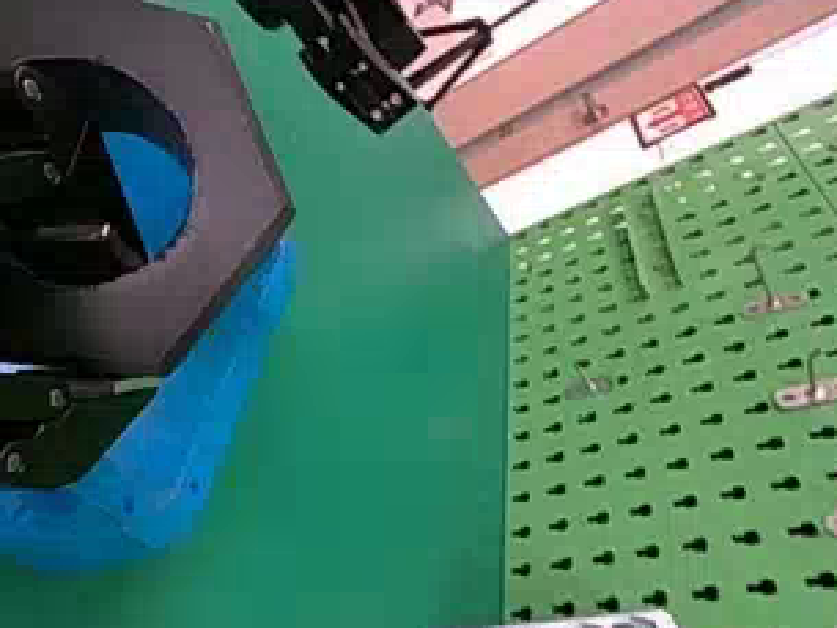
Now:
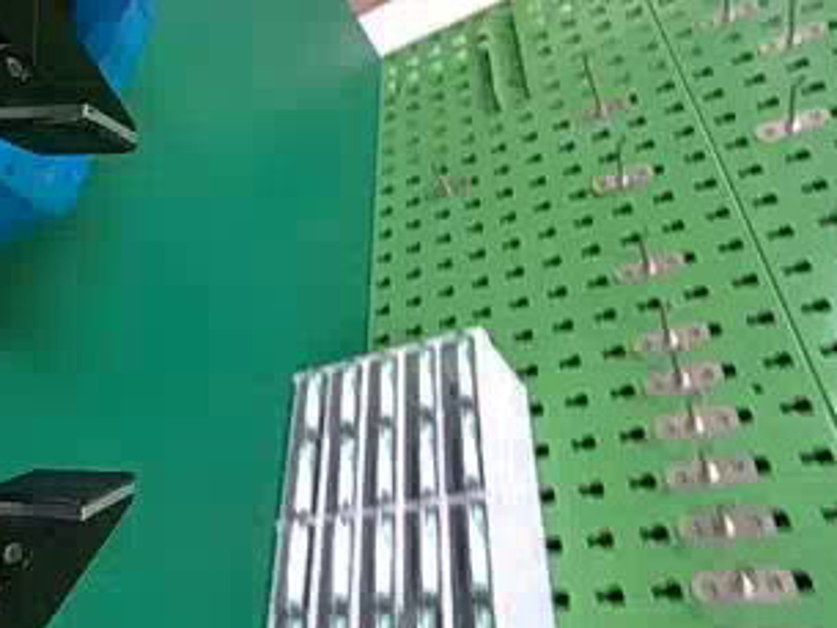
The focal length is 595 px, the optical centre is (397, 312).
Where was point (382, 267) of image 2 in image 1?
[519, 477]
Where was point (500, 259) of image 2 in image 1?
[665, 483]
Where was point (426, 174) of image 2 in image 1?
[566, 369]
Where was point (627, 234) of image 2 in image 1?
[834, 467]
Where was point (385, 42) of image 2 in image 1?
[513, 220]
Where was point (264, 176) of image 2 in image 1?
[397, 391]
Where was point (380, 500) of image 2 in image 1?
out of view
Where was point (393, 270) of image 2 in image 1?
[532, 482]
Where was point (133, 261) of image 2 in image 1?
[256, 524]
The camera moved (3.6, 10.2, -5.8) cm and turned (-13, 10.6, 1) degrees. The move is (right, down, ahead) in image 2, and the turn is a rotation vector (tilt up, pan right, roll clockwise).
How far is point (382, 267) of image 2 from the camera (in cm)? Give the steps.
Match in image 1: (519, 477)
Lens distortion: small
With the camera's turn undone = (519, 477) rotated by (13, -10.6, -1) degrees = (406, 335)
Shift in y = 335 - 267 = 68 px
Pixels from centre = 335 - 312 = 23 px
Depth = (focal length · move down - pixels from centre · move ahead) / shift = (595 · 10.2 - 23 · (-5.8)) / 68 = (6069 - (-133.4)) / 68 = 6202.4 / 68 = 91.2 cm
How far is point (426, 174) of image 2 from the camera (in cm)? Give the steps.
Match in image 1: (566, 369)
Lens distortion: small
With the camera's turn undone = (566, 369) rotated by (13, -10.6, -1) degrees = (452, 231)
Shift in y = 231 - 174 = 57 px
Pixels from centre = 231 - 312 = -81 px
Depth = (focal length · move down - pixels from centre · move ahead) / shift = (595 · 10.2 - (-81) · (-5.8)) / 57 = (6069 - 469.8) / 57 = 5599.2 / 57 = 98.2 cm
